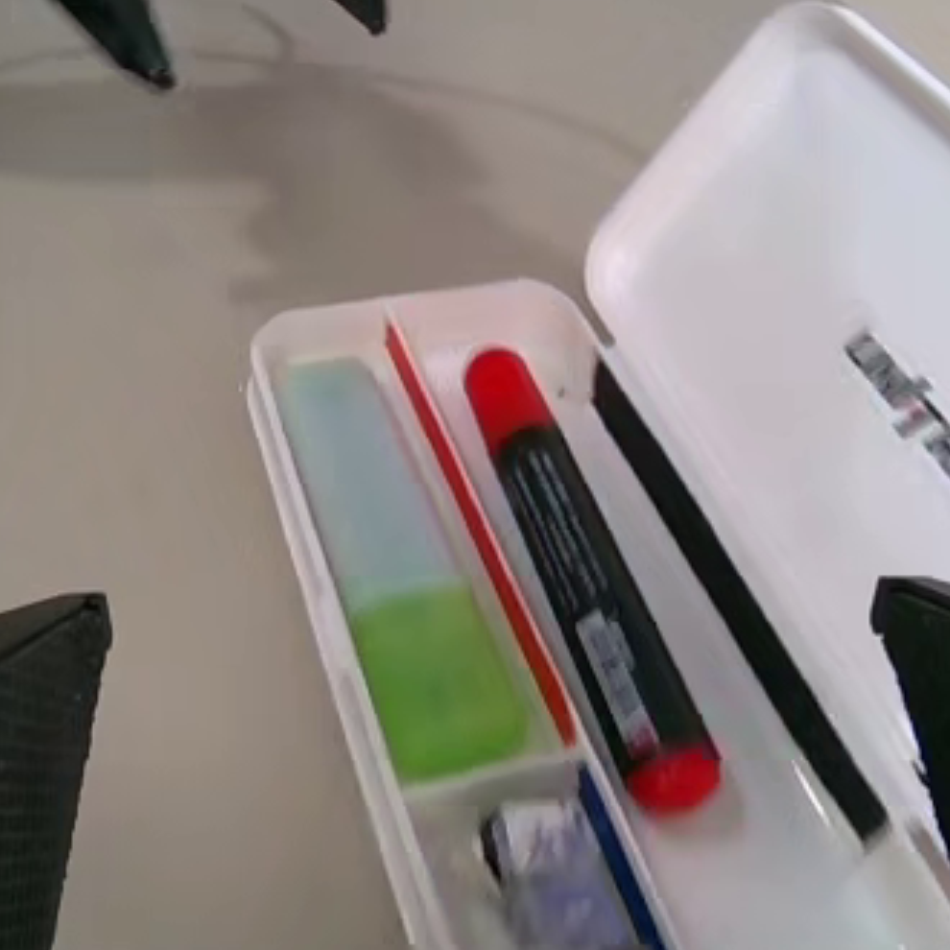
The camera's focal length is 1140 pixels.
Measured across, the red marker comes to 1.6cm.
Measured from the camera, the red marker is 21.0cm away.
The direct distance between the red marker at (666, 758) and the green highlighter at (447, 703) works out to 4.2cm.
